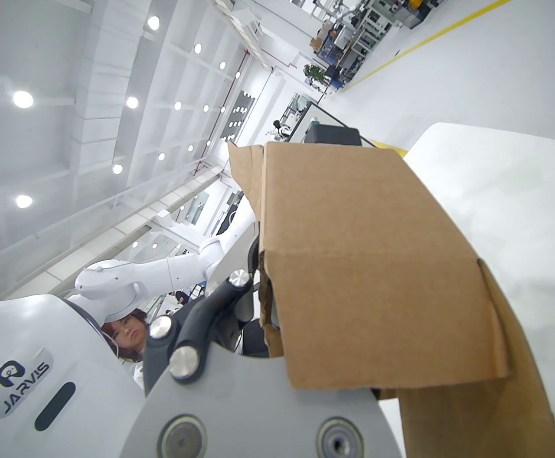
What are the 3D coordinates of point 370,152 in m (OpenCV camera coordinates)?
(0.058, -0.038, 0.121)

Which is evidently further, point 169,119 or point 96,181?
point 169,119

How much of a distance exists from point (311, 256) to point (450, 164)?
1.390ft

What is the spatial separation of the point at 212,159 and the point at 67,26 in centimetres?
424.5

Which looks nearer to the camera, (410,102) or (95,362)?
(95,362)

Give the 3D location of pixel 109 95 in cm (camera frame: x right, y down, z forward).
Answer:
(-296.3, -218.7, 352.2)

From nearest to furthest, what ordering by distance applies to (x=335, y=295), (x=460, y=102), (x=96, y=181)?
1. (x=335, y=295)
2. (x=460, y=102)
3. (x=96, y=181)

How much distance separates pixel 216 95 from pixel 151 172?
2.912m

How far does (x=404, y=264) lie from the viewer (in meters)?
0.067

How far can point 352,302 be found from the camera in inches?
2.38

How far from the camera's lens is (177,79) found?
4.554m

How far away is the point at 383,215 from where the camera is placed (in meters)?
0.083

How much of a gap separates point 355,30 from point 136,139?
192.42 inches

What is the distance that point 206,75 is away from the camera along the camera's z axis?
523.7 centimetres

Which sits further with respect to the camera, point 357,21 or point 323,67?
point 323,67

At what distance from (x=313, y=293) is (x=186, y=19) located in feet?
18.949

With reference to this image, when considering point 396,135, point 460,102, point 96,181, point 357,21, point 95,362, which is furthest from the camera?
point 96,181

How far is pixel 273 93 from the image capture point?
18.456 ft

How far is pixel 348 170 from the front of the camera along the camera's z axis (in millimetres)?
107

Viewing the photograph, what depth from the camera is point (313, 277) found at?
0.208ft

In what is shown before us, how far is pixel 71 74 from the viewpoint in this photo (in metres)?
2.856

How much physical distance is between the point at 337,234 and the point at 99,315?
0.575 meters

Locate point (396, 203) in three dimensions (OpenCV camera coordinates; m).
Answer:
(0.054, -0.006, 0.089)
